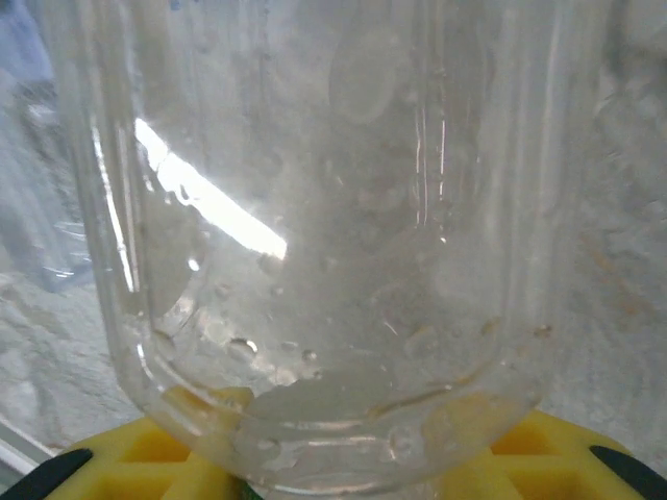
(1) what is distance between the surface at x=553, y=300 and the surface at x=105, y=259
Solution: roughly 18.2 cm
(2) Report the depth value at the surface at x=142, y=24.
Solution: The camera is 15.4 cm from the surface at x=142, y=24.
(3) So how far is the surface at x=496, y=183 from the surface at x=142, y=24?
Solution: Close to 14.7 cm.
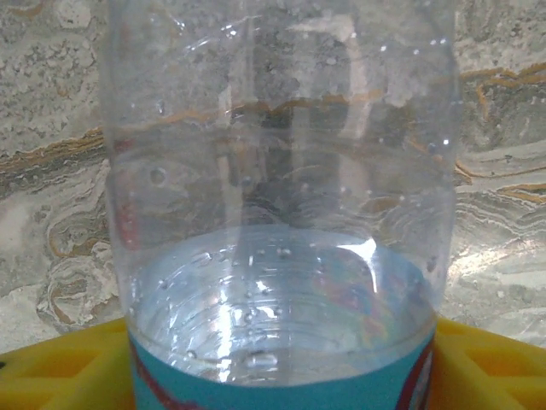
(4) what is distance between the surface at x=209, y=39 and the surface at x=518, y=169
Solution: roughly 10.9 cm
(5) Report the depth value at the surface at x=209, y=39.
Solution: The camera is 10.2 cm from the surface at x=209, y=39.
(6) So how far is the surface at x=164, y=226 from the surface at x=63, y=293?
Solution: Close to 4.8 cm.
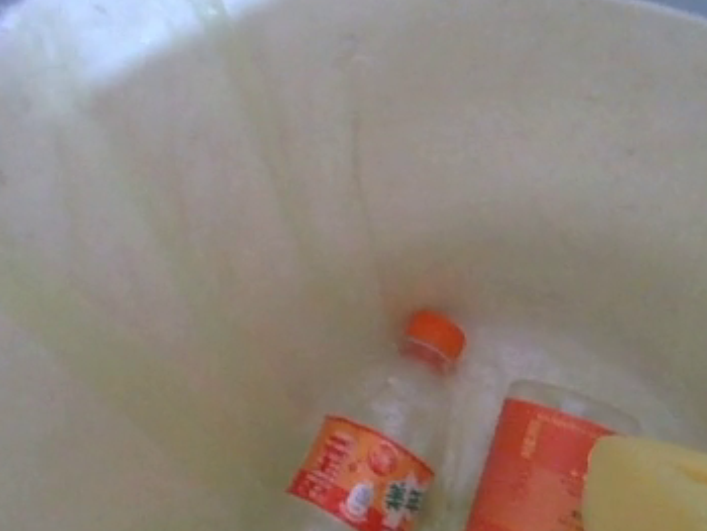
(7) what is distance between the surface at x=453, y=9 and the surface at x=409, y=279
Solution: roughly 16.4 cm
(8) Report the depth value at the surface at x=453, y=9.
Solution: The camera is 22.8 cm from the surface at x=453, y=9.
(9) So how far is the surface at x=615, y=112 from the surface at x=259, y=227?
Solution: Close to 12.8 cm.
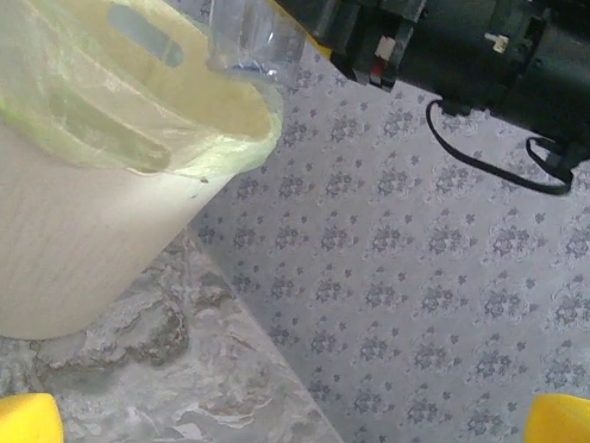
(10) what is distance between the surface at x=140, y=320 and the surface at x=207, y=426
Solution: roughly 15.3 cm
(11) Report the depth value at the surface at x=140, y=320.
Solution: The camera is 57.4 cm from the surface at x=140, y=320.
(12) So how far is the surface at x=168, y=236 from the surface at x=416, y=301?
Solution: Close to 40.7 cm.
